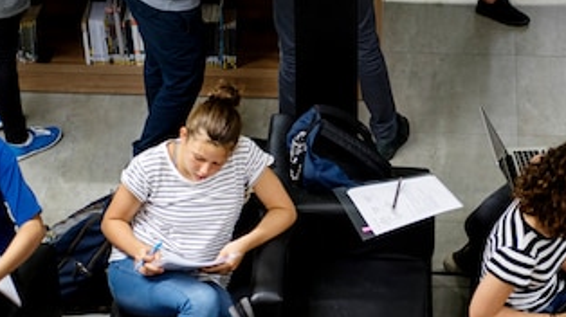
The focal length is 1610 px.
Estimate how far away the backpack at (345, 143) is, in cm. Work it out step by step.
Opposite edges: (287, 165), (391, 165)
True span ≈ 34.2 cm
Span in pixels = 391 − 287 = 104 px
Depth = focal length × true span / span in pixels = 1610 × 34.2 / 104 = 529.4 cm
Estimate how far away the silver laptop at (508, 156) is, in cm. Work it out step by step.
Opposite edges: (482, 110), (535, 157)
True span ≈ 23.3 cm
Span in pixels = √((535 − 482)² + (157 − 110)²) = 71 px
Depth = focal length × true span / span in pixels = 1610 × 23.3 / 71 = 528.4 cm
